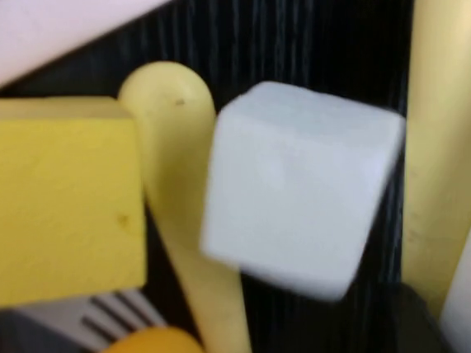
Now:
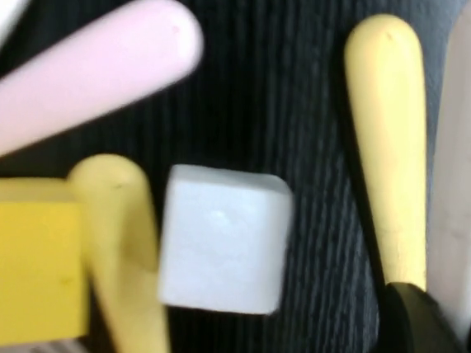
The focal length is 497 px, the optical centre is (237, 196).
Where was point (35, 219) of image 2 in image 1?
[79, 140]
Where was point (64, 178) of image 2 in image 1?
[113, 94]
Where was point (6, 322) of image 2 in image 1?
[53, 269]
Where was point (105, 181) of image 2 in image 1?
[162, 96]
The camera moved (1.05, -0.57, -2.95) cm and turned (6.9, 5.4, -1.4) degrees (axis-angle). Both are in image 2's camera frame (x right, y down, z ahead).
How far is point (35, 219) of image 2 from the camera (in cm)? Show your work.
Match in image 1: (79, 140)
Lens distortion: small
With the camera's turn undone = (79, 140) rotated by (-6.9, -5.4, 1.4) degrees = (28, 195)
Shift in y = 195 - 219 = -24 px
Pixels from centre = 195 - 196 = -1 px
Depth = (focal length * move down - pixels from centre * move ahead) / shift = (497 * (-0.57) - (-1) * (-2.95)) / (-24) = (-283.29 - 2.95) / (-24) = -286.24 / (-24) = 11.9 cm
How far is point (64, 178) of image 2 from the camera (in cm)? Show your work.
Match in image 1: (113, 94)
Lens distortion: small
With the camera's turn undone = (113, 94) rotated by (-6.9, -5.4, 1.4) degrees = (66, 150)
Shift in y = 150 - 178 = -28 px
Pixels from centre = 150 - 196 = -46 px
Depth = (focal length * move down - pixels from centre * move ahead) / shift = (497 * (-0.57) - (-46) * (-2.95)) / (-28) = (-283.29 - 135.7) / (-28) = -418.99 / (-28) = 15.0 cm
